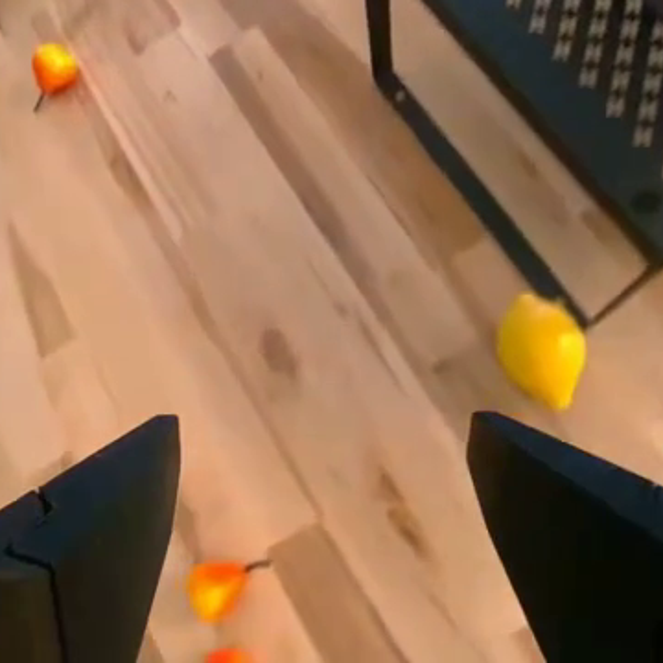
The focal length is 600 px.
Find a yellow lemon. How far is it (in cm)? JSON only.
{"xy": [538, 337], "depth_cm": 30.9}
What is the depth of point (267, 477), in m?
0.366
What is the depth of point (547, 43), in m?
0.238
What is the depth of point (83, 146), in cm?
45.3
